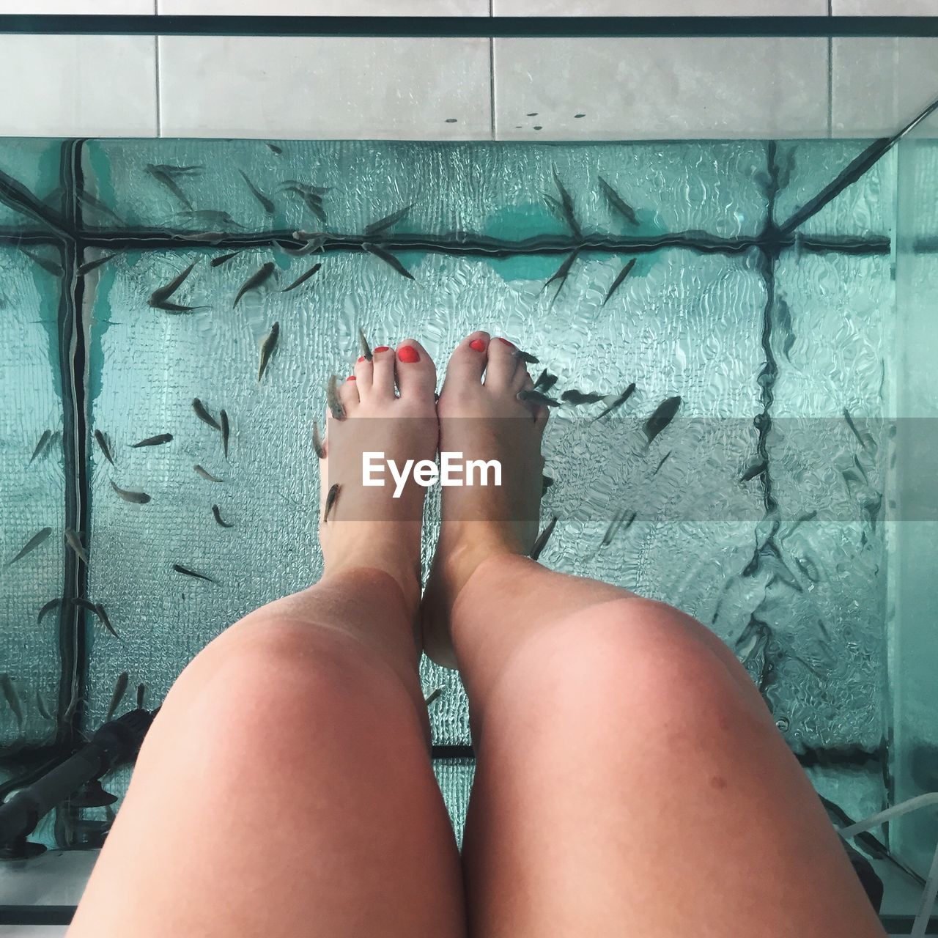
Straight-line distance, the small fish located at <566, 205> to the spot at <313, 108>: 19.6 cm.
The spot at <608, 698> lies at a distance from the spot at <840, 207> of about 47.7 cm.
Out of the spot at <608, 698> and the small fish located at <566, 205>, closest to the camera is the spot at <608, 698>.
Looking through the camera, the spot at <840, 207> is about 73.7 cm away.
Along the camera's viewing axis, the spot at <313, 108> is 68.8 cm out.
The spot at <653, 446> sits 74.8 cm from the camera.
